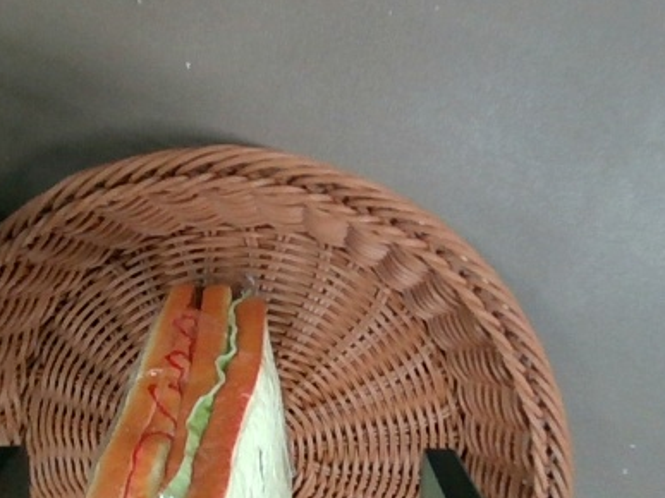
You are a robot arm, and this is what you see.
> If something struck the sandwich at (193, 437) on its right as seen in the photo, would the sandwich at (193, 437) move toward the edge or the middle of the frame?
A) the middle
B) the edge
B) the edge
> If a curtain were drawn across the photo starting from the right edge, would the sandwich at (193, 437) be hidden before the centre is?
A) no
B) yes
A) no
